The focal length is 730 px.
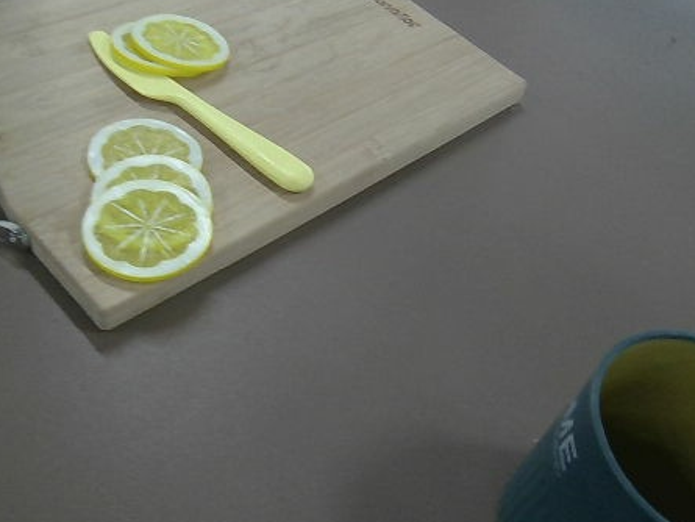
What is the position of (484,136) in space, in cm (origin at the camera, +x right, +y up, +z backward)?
(8.9, 8.0, -47.7)

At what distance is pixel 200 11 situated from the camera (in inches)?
18.88

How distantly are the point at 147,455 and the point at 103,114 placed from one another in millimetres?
196

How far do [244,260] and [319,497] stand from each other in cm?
13.0

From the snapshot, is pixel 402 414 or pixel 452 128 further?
pixel 452 128

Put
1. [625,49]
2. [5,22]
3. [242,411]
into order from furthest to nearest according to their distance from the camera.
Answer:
[625,49] > [5,22] > [242,411]

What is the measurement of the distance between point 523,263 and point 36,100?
280 mm

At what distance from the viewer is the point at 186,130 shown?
0.400 meters

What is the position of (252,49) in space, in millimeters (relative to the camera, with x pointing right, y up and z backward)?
(-60, 132, -463)

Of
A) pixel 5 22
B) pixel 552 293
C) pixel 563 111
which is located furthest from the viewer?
pixel 563 111

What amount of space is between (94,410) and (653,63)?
0.499 metres

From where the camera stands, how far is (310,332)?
1.140 feet

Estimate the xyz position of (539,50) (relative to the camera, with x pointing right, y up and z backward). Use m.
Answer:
(0.145, 0.159, -0.562)

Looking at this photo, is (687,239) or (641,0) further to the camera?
(641,0)

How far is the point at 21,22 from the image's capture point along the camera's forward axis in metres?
0.436

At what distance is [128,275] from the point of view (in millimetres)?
321

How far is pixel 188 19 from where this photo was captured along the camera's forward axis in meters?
0.459

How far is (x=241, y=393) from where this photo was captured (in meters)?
0.318

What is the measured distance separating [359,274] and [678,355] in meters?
0.164

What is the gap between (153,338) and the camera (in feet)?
1.078

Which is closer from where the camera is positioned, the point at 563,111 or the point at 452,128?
the point at 452,128

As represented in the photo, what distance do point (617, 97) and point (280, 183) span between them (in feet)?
0.959

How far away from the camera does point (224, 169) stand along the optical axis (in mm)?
385
